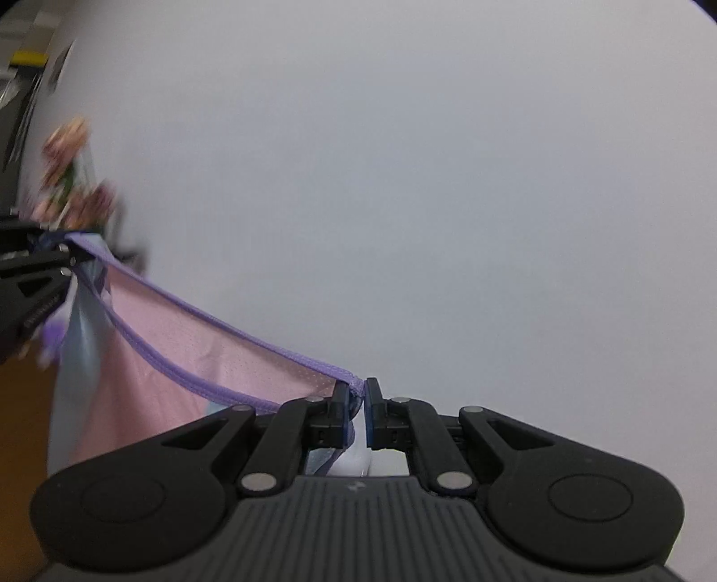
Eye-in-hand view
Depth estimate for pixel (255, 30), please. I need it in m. 0.481 meters.
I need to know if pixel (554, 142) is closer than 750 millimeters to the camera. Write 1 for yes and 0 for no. 1
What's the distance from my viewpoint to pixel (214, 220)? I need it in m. 0.582 meters.
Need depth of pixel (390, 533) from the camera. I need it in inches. 1.7 inches.
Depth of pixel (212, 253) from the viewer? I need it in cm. 59.5 centimeters.
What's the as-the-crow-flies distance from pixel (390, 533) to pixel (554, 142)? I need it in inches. 18.3 inches.
